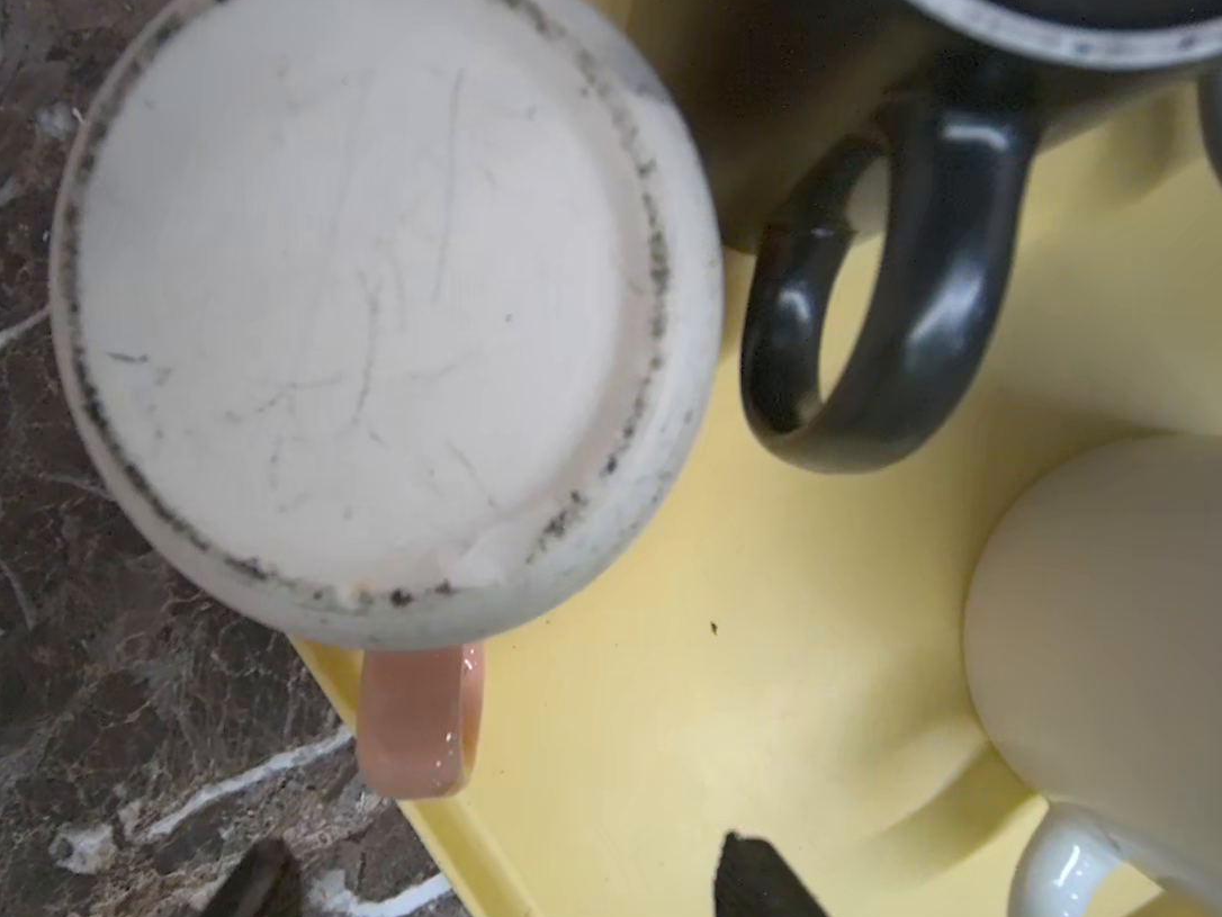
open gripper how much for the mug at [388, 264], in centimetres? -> 7.5 cm
